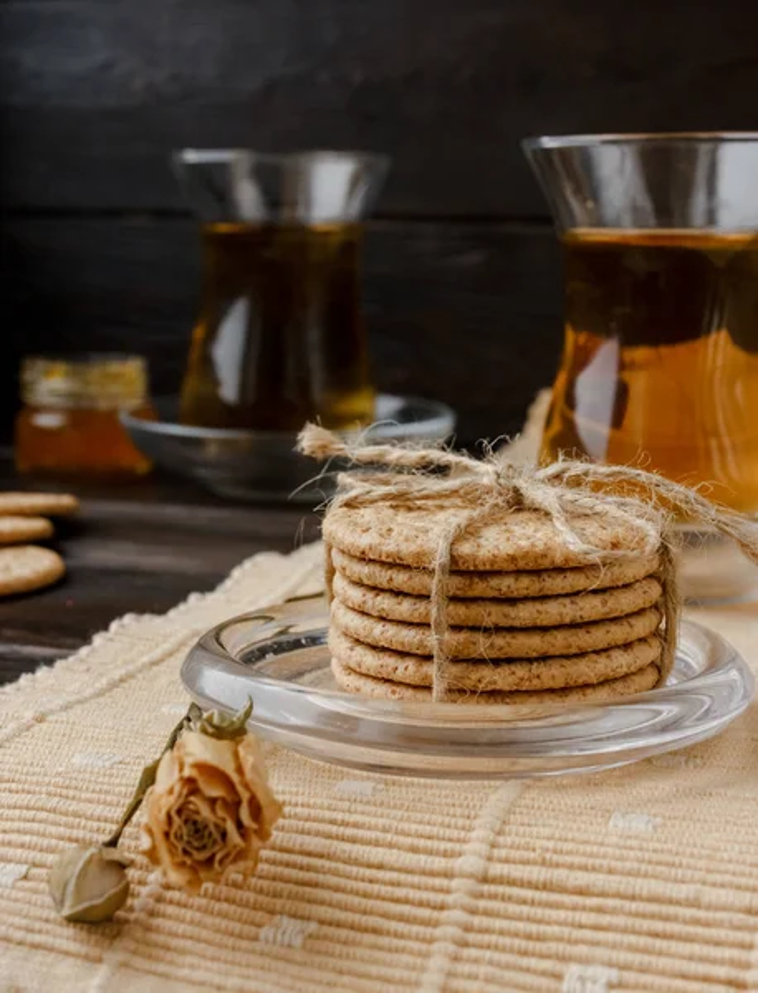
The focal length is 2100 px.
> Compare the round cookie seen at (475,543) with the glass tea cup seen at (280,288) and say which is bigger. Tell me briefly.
Looks like the glass tea cup.
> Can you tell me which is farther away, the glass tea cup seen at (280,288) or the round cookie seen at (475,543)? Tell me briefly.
Probably the glass tea cup.
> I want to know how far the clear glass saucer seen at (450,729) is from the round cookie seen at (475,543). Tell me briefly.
~1.6 in
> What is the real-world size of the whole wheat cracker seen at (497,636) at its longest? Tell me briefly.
Maybe 2.5 in.
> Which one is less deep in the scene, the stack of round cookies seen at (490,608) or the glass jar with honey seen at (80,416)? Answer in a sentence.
It looks like the stack of round cookies is nearer.
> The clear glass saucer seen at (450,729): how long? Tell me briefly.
4.1 in or so.
